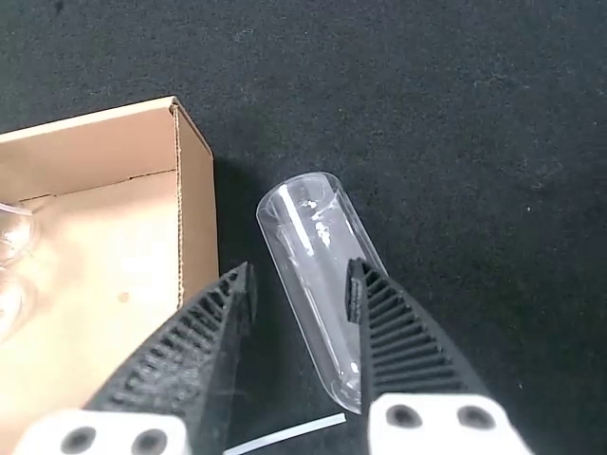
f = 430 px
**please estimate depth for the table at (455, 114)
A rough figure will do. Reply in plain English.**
Roughly 0.22 m from the viewpoint.

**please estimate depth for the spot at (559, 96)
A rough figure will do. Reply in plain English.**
Roughly 0.22 m from the viewpoint.

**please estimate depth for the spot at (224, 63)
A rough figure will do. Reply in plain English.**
Roughly 0.28 m from the viewpoint.

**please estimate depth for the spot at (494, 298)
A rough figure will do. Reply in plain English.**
Roughly 0.18 m from the viewpoint.

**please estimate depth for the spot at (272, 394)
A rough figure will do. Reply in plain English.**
Roughly 0.19 m from the viewpoint.

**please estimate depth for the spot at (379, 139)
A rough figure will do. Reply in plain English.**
Roughly 0.23 m from the viewpoint.

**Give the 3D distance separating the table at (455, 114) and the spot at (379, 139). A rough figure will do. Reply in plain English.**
0.04 m

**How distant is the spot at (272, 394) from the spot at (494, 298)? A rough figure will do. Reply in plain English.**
About 0.10 m, straight-line.

